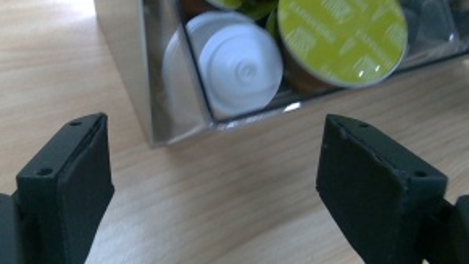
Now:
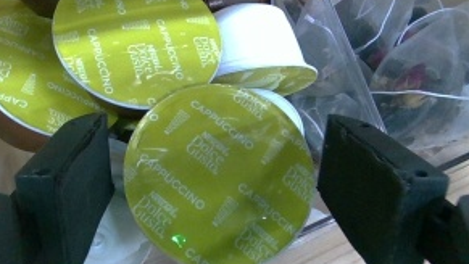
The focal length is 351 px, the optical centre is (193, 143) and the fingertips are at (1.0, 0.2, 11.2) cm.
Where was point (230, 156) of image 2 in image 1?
[350, 12]
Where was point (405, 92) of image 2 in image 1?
out of view
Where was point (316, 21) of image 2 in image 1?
out of view
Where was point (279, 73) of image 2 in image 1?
out of view
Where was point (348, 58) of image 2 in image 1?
out of view
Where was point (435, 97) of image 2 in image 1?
out of view
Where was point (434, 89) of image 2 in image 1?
out of view
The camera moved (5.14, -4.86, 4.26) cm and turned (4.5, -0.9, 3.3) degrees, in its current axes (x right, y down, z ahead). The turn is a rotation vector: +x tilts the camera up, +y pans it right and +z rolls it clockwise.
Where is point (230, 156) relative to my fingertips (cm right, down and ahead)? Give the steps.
Same point in image 1: (350, 12)
Lens distortion: small
Corrected for the turn = (350, 12) rotated by (-4.5, 0.9, -3.3) degrees = (345, 33)
Shift in y = 33 - 156 = -123 px
Pixels from centre = 33 - 143 = -110 px
Depth = (focal length · move down - pixels from centre · move ahead) / shift = (351 · (-4.86) - (-110) · 4.26) / (-123) = (-1705.86 - (-468.6)) / (-123) = -1237.26 / (-123) = 10.1 cm
Right of the camera = (x - centre x) · depth / focal length = (230 - 193) · 10.1 / 351 = 1.1 cm
Down from the camera = (y - centre y) · depth / focal length = (156 - 143) · 10.1 / 351 = 0.4 cm
Offset = (right, down, depth) - fingertips = (1.1, 0.4, 10.1) - (1.0, 0.2, 11.2) = (0.1, 0.2, -1.1) cm
Is that point where the fingertips would close? yes
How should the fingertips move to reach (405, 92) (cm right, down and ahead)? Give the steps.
Same point in image 1: out of view, so can't triangulate
Estimated depth ≈ 14.2 cm
Right of the camera = (x - centre x) · depth / focal length = (405 - 193) · 14.2 / 351 = 8.6 cm
Down from the camera = (y - centre y) · depth / focal length = (92 - 143) · 14.2 / 351 = -2.1 cm
Offset = (right, down, depth) - fingertips = (8.6, -2.1, 14.2) - (1.0, 0.2, 11.2) = (7.6, -2.3, 3.0) cm
Is that point where the fingertips would close? no
